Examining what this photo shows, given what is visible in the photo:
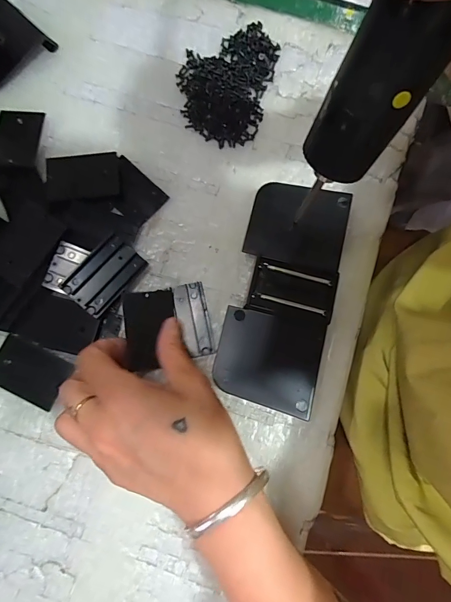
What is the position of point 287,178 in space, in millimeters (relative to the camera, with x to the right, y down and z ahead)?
(50, -99, 293)

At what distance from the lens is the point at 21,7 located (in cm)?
32.1

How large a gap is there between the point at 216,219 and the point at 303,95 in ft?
0.440

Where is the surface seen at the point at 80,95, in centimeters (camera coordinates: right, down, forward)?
(-12.3, -17.4, 30.7)

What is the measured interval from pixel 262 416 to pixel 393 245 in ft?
0.955

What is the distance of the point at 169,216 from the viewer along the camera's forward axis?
0.952 ft

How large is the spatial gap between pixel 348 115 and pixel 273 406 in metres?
0.178

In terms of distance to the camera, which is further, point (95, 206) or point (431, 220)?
point (431, 220)

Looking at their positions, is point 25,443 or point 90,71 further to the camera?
point 90,71

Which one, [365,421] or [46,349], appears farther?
[365,421]

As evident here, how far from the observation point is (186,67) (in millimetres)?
309

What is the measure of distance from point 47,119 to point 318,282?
0.258 meters

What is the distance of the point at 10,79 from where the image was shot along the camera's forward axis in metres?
0.307

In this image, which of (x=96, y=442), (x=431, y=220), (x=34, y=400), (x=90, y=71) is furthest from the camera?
(x=431, y=220)

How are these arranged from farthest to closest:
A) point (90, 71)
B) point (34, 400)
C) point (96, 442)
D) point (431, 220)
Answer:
point (431, 220), point (90, 71), point (34, 400), point (96, 442)

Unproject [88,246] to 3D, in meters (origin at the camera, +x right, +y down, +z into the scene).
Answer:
(-0.102, -0.040, 0.269)

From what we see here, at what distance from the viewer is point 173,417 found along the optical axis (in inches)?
7.79

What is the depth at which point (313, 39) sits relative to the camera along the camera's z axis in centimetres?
31.6

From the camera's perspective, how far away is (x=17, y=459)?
25.6 cm

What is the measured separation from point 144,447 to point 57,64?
321mm

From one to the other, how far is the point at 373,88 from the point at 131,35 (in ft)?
0.897

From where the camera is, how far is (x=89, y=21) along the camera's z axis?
317 mm

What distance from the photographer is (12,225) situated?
27.2 cm
